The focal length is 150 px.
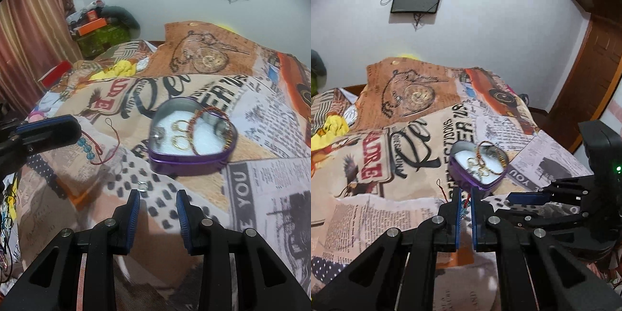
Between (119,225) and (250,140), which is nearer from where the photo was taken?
(119,225)

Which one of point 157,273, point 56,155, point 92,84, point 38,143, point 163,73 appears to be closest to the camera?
point 38,143

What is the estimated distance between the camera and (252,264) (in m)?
0.041

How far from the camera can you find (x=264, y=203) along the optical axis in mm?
122

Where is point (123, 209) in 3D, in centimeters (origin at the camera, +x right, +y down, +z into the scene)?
(-2.1, 3.5, 9.1)

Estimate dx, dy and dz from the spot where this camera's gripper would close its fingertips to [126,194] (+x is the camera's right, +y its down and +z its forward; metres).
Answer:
(-0.030, 0.000, 0.012)

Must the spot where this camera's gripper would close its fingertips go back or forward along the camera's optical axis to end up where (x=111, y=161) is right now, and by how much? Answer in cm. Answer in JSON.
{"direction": "forward", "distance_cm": 4.2}

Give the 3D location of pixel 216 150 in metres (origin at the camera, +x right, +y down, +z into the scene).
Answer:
(0.063, -0.006, 0.146)

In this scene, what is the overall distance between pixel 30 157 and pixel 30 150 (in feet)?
0.710

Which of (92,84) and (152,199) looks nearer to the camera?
(152,199)

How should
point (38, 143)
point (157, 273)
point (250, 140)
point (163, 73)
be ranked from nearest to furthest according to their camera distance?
point (38, 143) < point (157, 273) < point (250, 140) < point (163, 73)

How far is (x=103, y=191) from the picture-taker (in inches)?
5.67

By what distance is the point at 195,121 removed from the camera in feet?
0.524

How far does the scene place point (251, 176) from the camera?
0.472ft

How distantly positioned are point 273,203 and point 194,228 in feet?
0.389

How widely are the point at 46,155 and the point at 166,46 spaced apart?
57.4 cm

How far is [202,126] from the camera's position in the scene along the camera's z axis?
164 millimetres

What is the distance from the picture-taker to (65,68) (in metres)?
0.858

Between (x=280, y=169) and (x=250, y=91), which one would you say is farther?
(x=250, y=91)

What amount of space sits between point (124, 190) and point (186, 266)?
9.3cm

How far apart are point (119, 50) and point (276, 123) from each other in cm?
107.3

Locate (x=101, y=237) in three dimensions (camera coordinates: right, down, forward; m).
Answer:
(-0.027, 0.041, 0.062)

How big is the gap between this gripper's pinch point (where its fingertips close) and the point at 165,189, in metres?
0.018

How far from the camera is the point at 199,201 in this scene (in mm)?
134

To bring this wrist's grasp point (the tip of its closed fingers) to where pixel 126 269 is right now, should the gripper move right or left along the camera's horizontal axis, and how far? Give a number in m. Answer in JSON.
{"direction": "left", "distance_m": 0.025}

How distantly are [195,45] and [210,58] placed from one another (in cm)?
7.2

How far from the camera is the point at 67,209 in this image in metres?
0.142
